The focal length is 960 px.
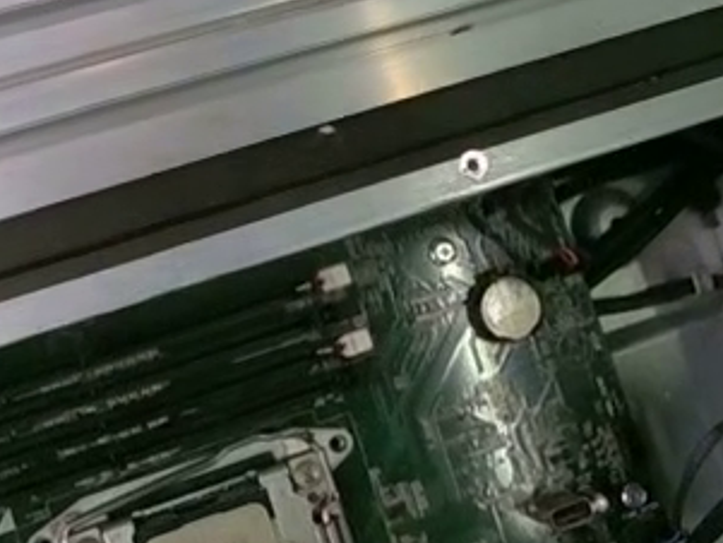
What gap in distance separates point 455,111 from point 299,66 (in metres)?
0.18

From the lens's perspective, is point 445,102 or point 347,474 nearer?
point 445,102

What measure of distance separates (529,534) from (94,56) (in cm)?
21.3

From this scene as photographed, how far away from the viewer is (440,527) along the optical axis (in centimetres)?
30.7

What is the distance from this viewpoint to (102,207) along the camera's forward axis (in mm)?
144

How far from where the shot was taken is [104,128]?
31.5 cm

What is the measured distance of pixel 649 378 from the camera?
344 millimetres

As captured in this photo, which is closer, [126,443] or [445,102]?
[445,102]

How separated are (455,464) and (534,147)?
169 mm

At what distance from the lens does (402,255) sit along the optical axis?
31.1 cm

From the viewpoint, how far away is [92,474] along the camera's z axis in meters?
0.28

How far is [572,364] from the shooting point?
32.2 cm

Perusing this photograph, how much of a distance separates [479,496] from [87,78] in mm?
189

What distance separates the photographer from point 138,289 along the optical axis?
0.473 feet

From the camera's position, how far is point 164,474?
0.28 m

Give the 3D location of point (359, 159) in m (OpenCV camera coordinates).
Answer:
(-0.001, -0.018, 0.153)

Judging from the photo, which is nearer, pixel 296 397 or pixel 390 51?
pixel 296 397

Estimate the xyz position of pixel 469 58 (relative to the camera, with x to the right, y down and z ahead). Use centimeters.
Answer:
(3.9, -7.7, 34.8)

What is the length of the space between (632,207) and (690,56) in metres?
0.18

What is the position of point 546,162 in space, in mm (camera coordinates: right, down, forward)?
(31, -18, 163)

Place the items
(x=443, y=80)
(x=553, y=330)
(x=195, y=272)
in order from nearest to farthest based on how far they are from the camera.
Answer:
1. (x=195, y=272)
2. (x=553, y=330)
3. (x=443, y=80)

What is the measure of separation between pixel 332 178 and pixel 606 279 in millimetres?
211

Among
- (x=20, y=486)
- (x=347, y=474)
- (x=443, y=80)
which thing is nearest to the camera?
(x=20, y=486)
